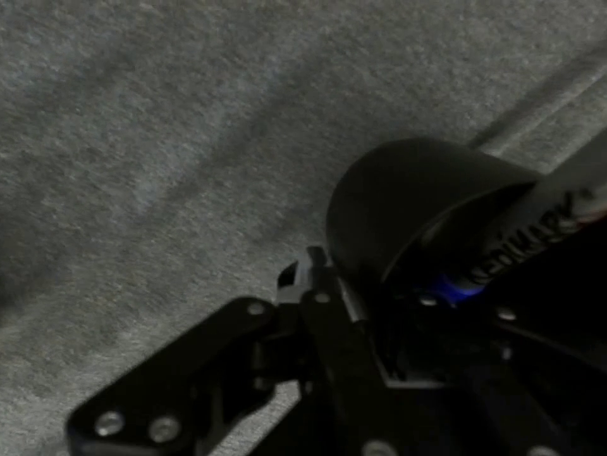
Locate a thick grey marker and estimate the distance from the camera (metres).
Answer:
(539, 232), 0.125 metres

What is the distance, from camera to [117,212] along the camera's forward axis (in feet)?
0.741

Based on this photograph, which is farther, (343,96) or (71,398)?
(71,398)

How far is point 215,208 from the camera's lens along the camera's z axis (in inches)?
9.20

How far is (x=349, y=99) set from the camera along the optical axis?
22.6cm

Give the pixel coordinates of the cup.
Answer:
(399,190)

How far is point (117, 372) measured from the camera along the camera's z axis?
0.256m

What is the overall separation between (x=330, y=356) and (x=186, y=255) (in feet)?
0.523

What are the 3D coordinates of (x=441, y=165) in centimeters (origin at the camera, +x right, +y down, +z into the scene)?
(4.8, -2.2, 16.8)

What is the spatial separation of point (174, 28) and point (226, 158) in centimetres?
6.2

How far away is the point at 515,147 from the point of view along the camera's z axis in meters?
0.245

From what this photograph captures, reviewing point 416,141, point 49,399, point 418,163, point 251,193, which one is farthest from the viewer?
point 49,399

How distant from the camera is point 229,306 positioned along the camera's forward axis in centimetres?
12.0

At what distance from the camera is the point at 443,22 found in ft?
0.724

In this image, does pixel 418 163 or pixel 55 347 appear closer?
pixel 418 163

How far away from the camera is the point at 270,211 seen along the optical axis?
238 millimetres

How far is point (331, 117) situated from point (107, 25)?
0.109 meters

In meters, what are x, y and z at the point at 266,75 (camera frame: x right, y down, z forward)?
(-0.017, -0.071, 0.216)

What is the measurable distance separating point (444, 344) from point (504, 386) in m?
0.016
